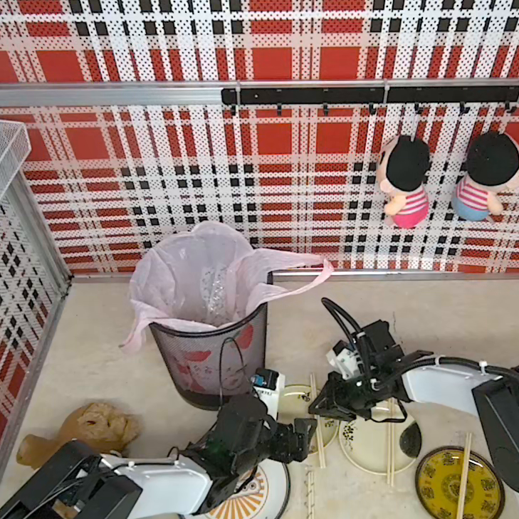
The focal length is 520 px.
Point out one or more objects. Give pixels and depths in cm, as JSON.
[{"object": "doll with pink dress", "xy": [408, 207], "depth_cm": 100.5}, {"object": "doll with striped shirt", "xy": [475, 199], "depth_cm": 100.7}, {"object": "pink plastic bin liner", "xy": [196, 275], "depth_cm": 96.7}]
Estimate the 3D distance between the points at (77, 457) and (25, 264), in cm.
77.6
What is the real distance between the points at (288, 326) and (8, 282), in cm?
58.1
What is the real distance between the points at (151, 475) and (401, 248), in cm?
88.9
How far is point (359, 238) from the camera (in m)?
1.234
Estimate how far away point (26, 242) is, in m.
1.134
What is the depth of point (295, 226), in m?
1.200
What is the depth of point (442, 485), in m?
0.911
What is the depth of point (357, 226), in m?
1.206
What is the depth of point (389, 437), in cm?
95.0
